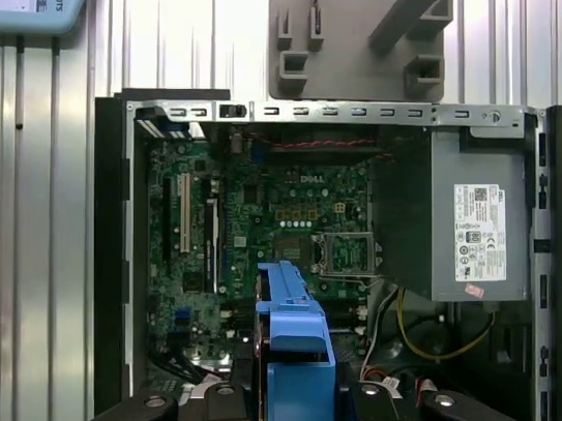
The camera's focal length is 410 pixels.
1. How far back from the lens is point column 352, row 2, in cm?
approx. 48.1 cm
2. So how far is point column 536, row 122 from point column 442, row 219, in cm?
approx. 10.7 cm
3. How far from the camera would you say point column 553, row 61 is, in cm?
approx. 51.5 cm
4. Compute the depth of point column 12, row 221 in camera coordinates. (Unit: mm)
approx. 451 mm
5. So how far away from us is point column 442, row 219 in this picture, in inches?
approx. 13.1 in
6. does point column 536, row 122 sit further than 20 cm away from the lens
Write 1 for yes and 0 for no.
1
